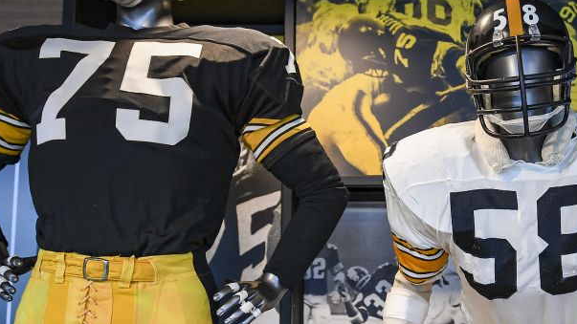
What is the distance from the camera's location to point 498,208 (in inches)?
66.4

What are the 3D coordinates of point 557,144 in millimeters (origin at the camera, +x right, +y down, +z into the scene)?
(622, -41, 1691)

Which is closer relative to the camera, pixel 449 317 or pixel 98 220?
pixel 98 220

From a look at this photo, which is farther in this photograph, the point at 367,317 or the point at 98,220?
the point at 367,317

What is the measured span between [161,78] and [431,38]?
1.24 m

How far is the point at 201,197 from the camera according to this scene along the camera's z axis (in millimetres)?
1643

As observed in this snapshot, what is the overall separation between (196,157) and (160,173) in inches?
3.3

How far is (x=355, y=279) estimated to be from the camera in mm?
2553

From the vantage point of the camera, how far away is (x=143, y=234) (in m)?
1.58

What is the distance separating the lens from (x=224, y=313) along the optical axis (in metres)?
1.61

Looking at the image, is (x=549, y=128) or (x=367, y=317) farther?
(x=367, y=317)

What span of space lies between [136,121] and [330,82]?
113 centimetres

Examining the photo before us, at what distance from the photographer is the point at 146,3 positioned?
178 cm

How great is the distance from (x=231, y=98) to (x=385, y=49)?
1063 millimetres

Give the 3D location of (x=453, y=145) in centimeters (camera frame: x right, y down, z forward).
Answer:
(40, -4, 179)

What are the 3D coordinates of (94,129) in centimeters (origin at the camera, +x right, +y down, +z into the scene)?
(-40, -7, 163)

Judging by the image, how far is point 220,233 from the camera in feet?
8.49

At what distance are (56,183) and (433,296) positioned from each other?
1362 millimetres

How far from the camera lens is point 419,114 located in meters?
2.57

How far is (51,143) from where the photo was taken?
1.65 m

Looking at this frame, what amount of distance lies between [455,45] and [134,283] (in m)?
1.51
